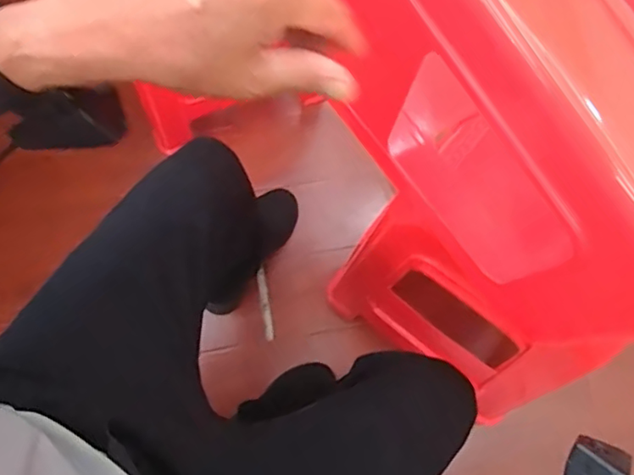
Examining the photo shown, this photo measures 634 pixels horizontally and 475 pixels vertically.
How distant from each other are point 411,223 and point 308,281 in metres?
0.495

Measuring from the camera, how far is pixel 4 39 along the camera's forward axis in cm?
27.7

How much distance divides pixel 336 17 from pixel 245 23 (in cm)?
5.2

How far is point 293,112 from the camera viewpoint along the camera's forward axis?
46.98 inches

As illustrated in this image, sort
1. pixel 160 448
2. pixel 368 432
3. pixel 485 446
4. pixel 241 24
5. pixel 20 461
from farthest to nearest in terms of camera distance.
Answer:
pixel 485 446 > pixel 368 432 > pixel 160 448 > pixel 20 461 > pixel 241 24

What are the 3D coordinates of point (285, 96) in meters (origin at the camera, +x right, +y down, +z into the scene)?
(-0.066, -0.295, 1.205)

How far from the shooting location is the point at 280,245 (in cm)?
109.6

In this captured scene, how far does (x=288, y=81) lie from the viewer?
30.3 cm

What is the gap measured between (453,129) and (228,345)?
0.623m

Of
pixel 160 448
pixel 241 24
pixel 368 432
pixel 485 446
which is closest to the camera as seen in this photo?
pixel 241 24

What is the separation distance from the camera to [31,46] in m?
0.275

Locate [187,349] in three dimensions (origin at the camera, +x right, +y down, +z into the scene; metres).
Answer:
(-0.130, 0.113, 0.579)

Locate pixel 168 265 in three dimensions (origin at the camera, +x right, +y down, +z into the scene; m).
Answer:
(-0.153, 0.029, 0.592)

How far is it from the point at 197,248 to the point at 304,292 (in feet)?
1.701

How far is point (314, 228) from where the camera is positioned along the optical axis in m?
1.137

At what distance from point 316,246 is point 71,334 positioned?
623 millimetres

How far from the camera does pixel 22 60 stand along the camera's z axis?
0.279 m

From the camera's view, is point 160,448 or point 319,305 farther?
point 319,305

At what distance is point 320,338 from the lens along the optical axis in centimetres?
105.8

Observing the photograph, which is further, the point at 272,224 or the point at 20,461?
the point at 272,224

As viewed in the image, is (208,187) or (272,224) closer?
(208,187)

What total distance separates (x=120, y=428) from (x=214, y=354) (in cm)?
55.9

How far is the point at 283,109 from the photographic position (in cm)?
119.5
